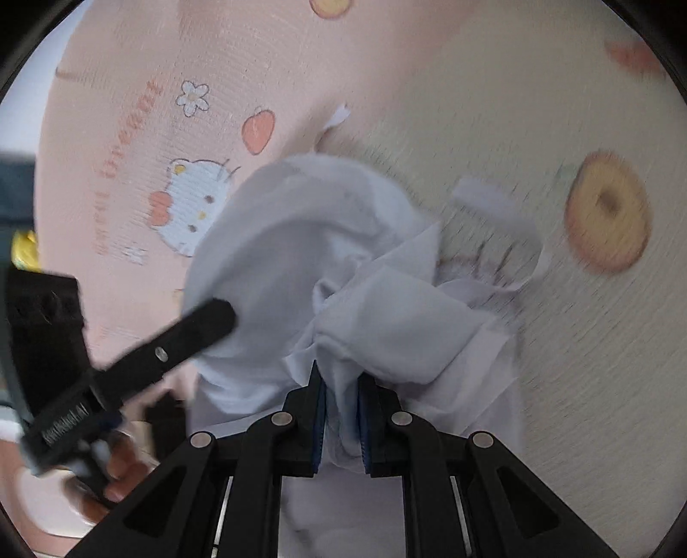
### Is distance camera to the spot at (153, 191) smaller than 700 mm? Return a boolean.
True

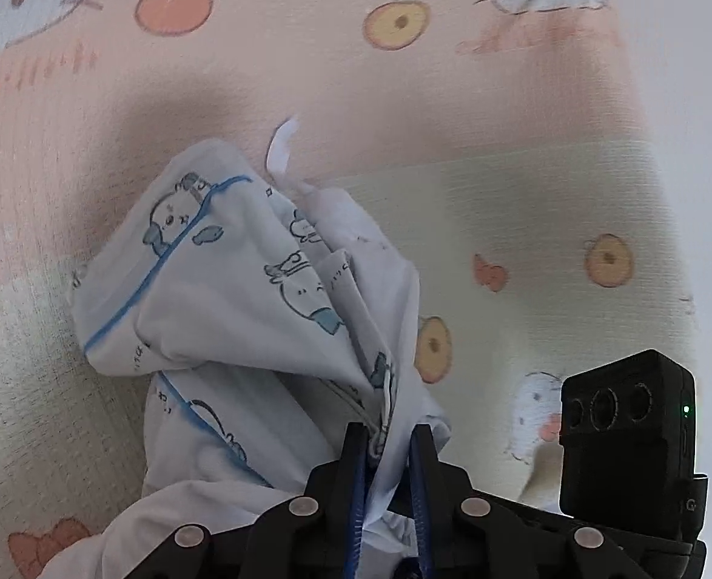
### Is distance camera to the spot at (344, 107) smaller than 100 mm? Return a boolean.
False

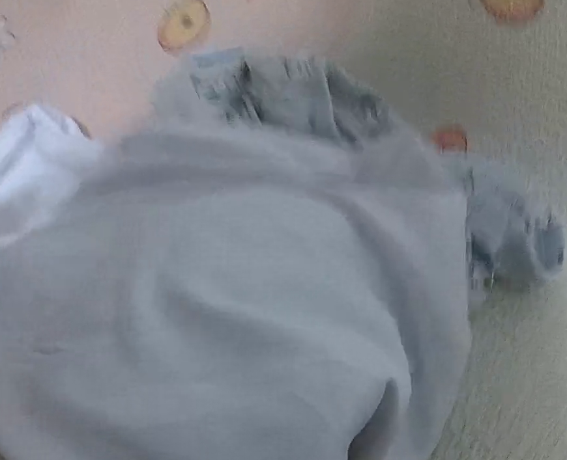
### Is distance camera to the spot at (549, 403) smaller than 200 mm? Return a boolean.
True

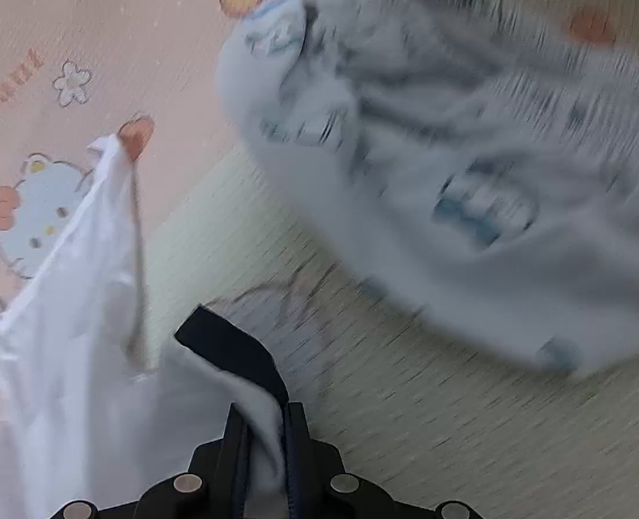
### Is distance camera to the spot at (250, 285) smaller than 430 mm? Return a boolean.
True

